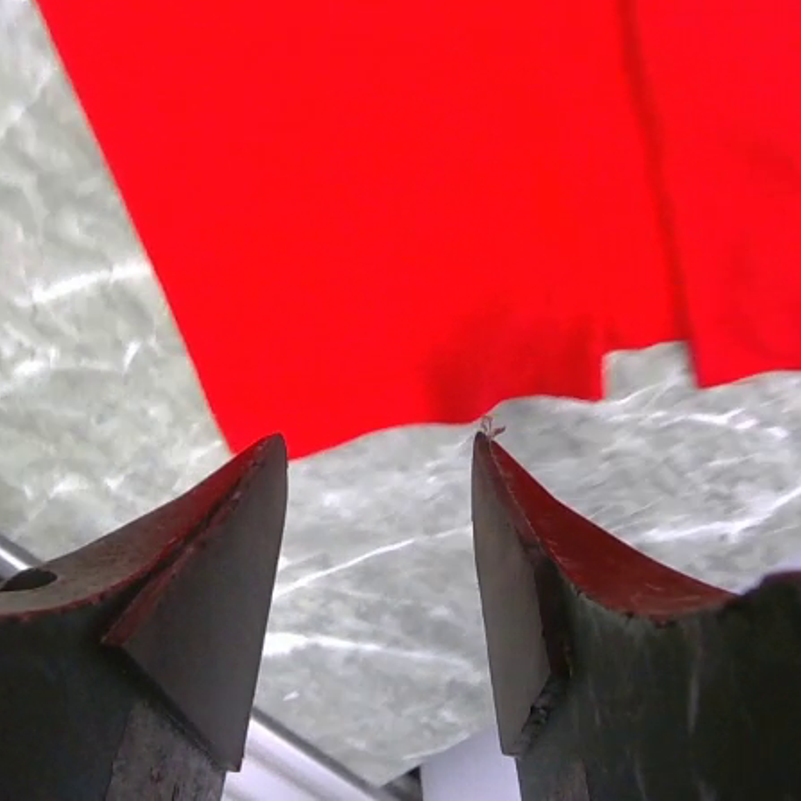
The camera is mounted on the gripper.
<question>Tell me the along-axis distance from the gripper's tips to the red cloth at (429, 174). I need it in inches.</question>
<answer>Approx. 3.7 in.</answer>
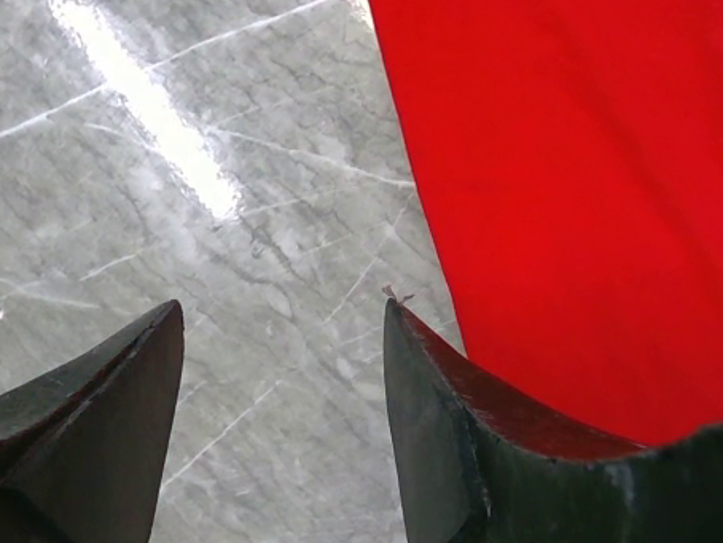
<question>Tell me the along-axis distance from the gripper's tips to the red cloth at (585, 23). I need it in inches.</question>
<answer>Approx. 4.8 in.</answer>
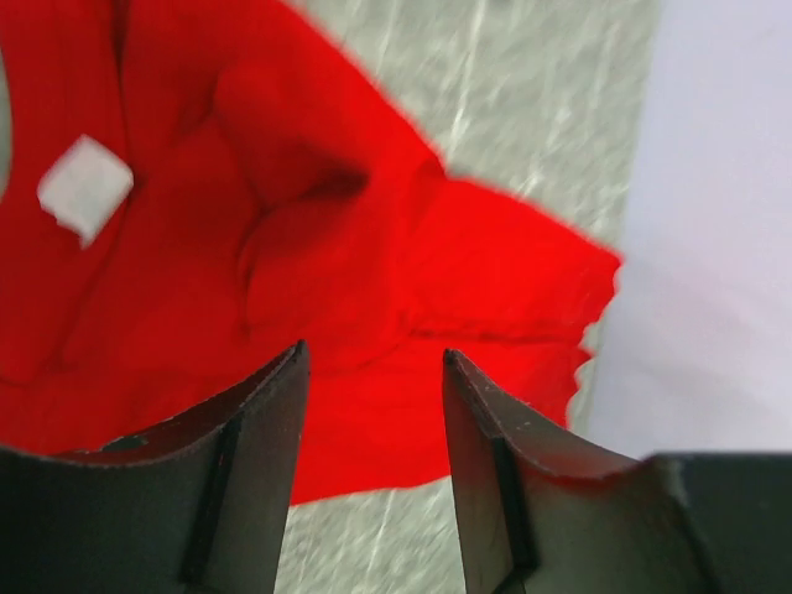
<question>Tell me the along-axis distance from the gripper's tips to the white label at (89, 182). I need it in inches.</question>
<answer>Approx. 1.8 in.</answer>
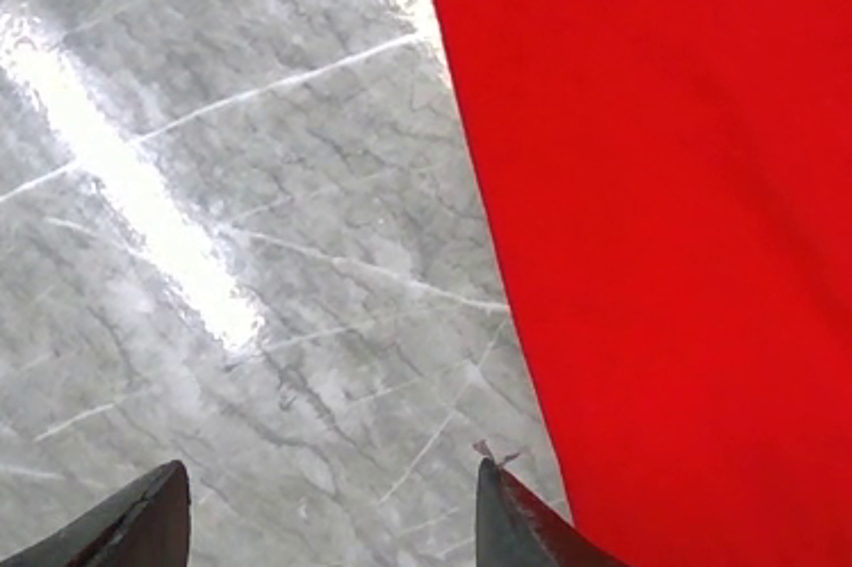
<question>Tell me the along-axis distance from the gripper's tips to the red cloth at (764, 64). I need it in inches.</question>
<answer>Approx. 4.9 in.</answer>
